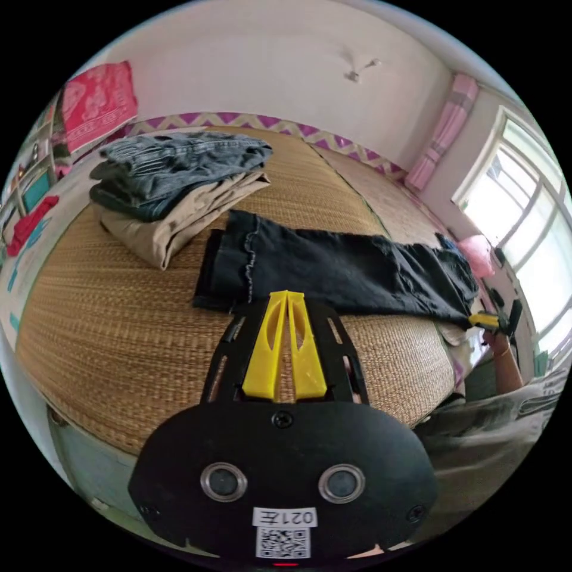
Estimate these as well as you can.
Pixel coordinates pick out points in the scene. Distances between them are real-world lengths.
Judging from the image, how far is the point at (230, 219) from the point at (139, 314)?

approximately 298 mm

Please report the distance between the lens and the black jeans at (333, 274).

approximately 375 mm

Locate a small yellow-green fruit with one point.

not found

